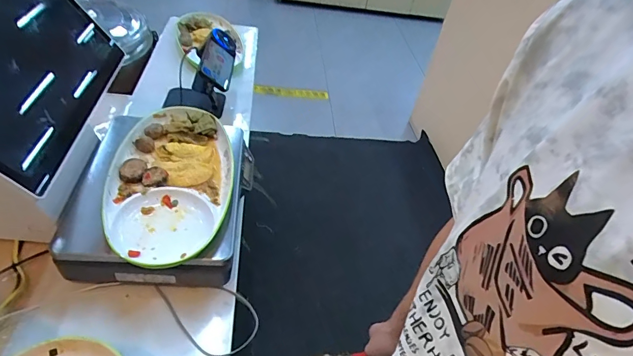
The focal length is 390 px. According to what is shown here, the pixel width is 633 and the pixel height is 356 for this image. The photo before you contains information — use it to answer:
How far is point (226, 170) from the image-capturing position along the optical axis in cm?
69.3

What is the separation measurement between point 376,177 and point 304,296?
68.2 cm

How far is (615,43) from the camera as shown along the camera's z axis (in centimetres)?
22.1

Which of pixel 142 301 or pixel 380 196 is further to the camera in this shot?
pixel 380 196

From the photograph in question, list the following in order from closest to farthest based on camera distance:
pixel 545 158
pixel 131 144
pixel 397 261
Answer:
pixel 545 158 → pixel 131 144 → pixel 397 261

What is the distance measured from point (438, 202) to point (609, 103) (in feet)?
6.161

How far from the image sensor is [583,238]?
18.2cm

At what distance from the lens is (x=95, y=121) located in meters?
1.001

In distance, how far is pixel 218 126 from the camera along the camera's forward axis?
75.9 cm

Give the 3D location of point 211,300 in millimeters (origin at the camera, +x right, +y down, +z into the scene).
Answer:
(-170, 198, 636)

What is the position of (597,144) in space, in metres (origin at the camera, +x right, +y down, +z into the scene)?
(0.140, -0.017, 0.196)

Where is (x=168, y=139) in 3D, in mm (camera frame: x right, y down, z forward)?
(-274, -72, 724)

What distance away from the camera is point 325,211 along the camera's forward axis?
1.783 meters

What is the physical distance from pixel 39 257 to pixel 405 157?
1.687 m

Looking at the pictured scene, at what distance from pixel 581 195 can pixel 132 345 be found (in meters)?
0.595

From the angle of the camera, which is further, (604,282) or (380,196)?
(380,196)

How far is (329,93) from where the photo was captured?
2.598 m

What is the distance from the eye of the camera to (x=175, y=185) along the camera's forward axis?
0.653 metres

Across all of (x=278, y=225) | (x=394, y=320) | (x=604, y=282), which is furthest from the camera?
(x=278, y=225)

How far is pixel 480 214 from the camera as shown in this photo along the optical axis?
252 mm

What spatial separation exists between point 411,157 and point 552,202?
6.126ft

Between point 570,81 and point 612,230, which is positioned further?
point 570,81

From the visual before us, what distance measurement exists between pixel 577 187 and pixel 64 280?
66.7 cm
